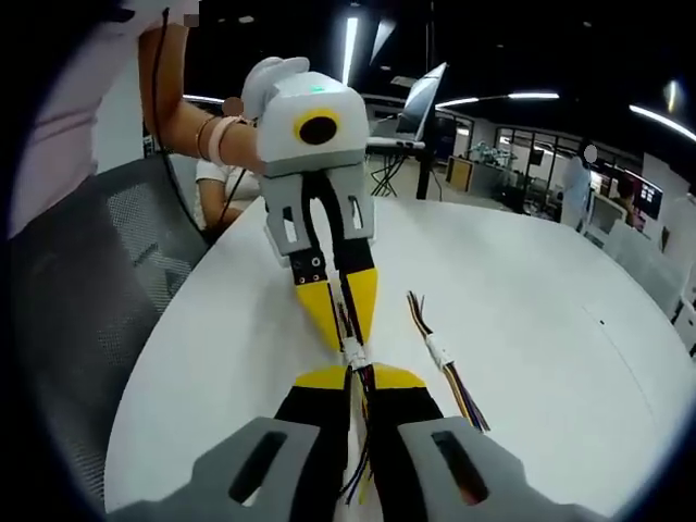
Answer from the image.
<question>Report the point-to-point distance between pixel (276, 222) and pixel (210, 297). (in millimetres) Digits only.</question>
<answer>141</answer>
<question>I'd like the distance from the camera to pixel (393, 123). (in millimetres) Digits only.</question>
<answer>4855</answer>
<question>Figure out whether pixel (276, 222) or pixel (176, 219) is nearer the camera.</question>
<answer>pixel (276, 222)</answer>
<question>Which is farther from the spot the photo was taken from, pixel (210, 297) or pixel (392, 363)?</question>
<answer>pixel (210, 297)</answer>
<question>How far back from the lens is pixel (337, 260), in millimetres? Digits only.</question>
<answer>160</answer>
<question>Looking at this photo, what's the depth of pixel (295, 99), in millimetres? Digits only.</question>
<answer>103</answer>
